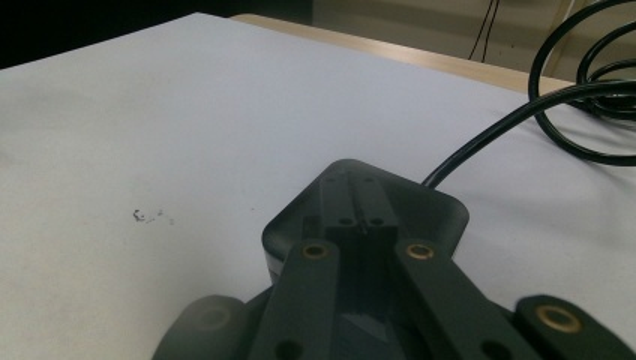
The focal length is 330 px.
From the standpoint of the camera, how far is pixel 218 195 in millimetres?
211

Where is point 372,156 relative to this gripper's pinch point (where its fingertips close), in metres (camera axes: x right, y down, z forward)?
(0.031, -0.023, 0.123)

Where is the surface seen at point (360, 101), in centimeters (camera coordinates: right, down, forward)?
(3.9, -7.1, 29.5)

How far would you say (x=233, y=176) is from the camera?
0.737 feet

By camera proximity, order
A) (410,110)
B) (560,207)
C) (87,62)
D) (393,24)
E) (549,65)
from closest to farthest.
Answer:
1. (560,207)
2. (410,110)
3. (87,62)
4. (549,65)
5. (393,24)

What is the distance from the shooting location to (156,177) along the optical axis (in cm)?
22.7

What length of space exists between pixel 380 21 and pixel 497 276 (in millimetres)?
1499

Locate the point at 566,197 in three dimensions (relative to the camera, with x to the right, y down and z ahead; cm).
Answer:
(15.3, 1.1, 19.9)

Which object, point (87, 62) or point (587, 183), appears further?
point (87, 62)

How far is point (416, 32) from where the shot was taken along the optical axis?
1.375 metres

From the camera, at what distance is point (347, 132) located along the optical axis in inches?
10.22

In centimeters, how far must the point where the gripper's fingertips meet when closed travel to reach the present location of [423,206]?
3.1

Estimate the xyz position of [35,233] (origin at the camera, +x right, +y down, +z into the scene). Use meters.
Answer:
(-0.168, 0.032, 0.193)

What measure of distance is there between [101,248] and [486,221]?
0.221m

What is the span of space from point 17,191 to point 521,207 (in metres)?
0.329

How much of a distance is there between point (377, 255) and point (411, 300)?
1.7cm

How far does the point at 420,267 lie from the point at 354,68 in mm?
314

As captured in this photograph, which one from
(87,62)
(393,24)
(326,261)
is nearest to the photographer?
(326,261)

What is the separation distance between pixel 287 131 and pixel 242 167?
0.174 feet

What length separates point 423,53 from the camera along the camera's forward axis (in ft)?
1.398

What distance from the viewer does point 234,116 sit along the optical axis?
284 mm

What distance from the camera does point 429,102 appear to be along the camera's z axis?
0.289 meters

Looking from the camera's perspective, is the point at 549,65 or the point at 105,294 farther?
the point at 549,65

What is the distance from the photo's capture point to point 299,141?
0.829ft

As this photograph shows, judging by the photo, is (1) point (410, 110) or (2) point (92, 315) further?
(1) point (410, 110)

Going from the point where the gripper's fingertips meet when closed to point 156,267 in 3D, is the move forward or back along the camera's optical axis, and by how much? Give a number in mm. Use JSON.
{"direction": "forward", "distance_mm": 60}

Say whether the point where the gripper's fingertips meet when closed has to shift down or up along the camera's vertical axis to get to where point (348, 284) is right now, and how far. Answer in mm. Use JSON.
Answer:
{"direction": "down", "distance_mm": 19}
